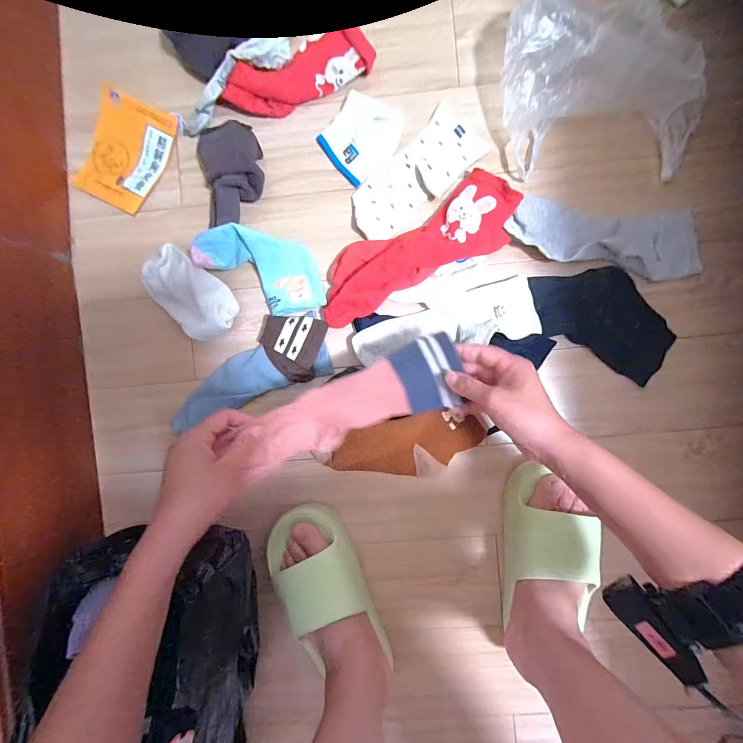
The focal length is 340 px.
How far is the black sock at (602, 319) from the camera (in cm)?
46.2
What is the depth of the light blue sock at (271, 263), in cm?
45.1
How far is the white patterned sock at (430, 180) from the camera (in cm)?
46.4
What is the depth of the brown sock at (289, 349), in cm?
47.3
